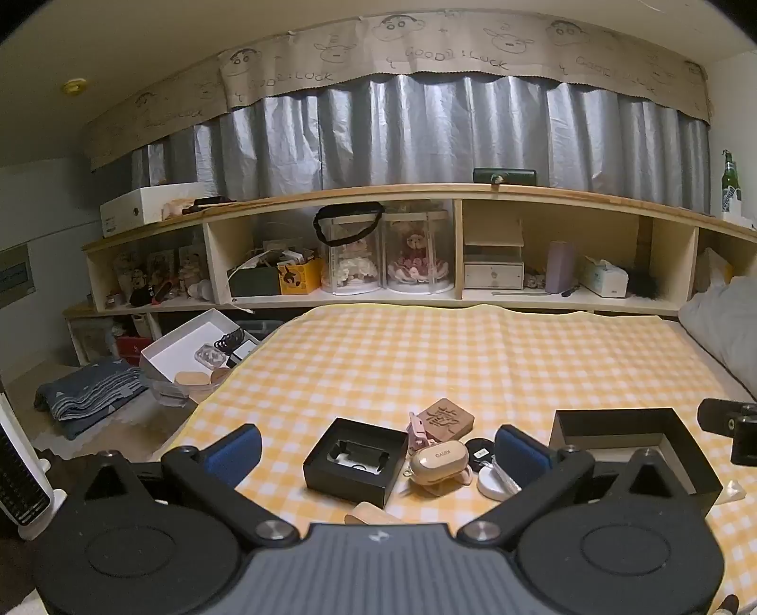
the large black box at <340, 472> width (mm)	108
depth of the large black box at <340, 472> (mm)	372
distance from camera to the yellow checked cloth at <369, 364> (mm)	644
